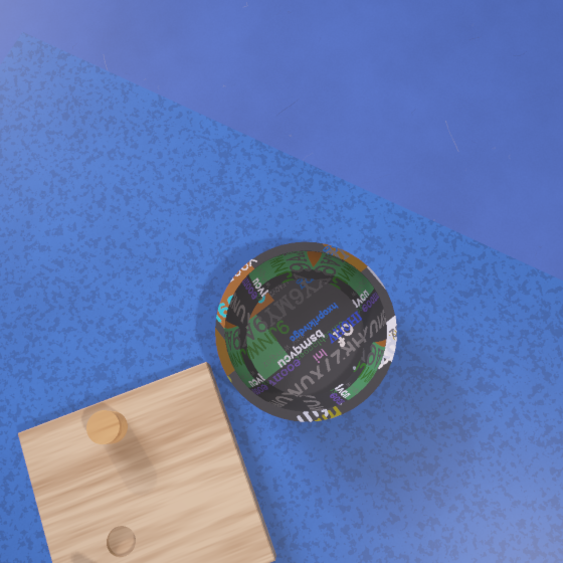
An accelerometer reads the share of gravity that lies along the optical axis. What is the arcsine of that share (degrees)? 77
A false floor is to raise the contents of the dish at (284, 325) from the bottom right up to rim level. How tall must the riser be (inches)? 0.8
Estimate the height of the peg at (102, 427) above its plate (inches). 0.5
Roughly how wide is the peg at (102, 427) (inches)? 0.5
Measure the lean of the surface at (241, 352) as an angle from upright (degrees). 32
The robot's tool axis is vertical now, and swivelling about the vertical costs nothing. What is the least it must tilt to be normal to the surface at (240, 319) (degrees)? 60
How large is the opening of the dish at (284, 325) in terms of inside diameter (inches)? 2.7
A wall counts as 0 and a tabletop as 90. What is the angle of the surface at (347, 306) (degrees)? 89
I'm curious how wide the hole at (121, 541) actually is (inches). 0.5
